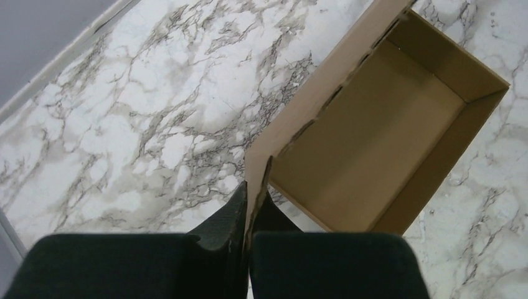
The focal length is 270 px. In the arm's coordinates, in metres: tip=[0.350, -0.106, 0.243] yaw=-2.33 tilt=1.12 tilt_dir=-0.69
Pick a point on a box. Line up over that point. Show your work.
Box: pixel (356, 152)
Where the gripper would land: (282, 206)
Gap right in the picture ≈ 0.100 m
Gap up in the picture ≈ 0.069 m
Picture right, in the arm's axes = (cos(yaw), sin(yaw)) = (cos(-2.33), sin(-2.33)) = (-0.688, -0.725)
Picture up, in the arm's axes = (-sin(yaw), cos(yaw)) = (0.725, -0.688)
Move = gap right × picture right + gap up × picture up = 0.100 × (-0.688, -0.725) + 0.069 × (0.725, -0.688) = (-0.019, -0.120) m
Goal = tip + move = (0.350, -0.106) + (-0.019, -0.120) = (0.331, -0.226) m
Length of the move = √((-0.019)² + (-0.120)²) = 0.121 m
Lined up before the move (within 0.02 m)? 0.121 ≥ 0.02, so no
